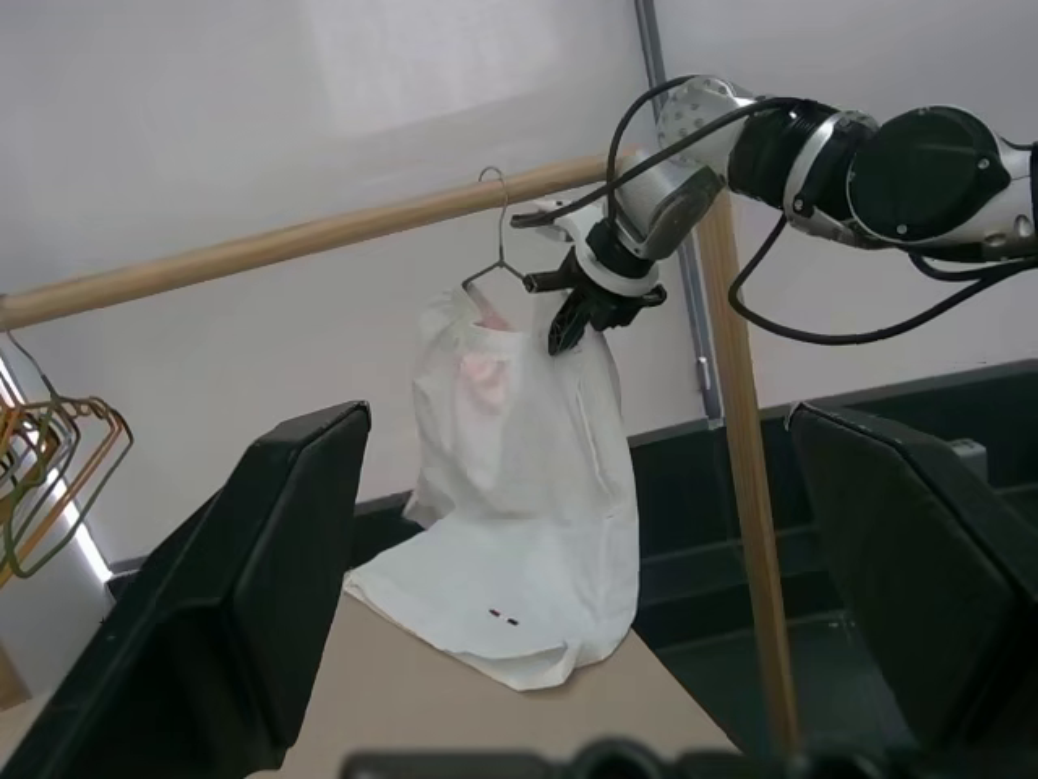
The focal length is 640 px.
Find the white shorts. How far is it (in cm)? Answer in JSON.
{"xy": [514, 489], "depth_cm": 60.6}
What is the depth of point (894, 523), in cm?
7.8
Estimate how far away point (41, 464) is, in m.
0.56
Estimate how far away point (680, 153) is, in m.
0.43
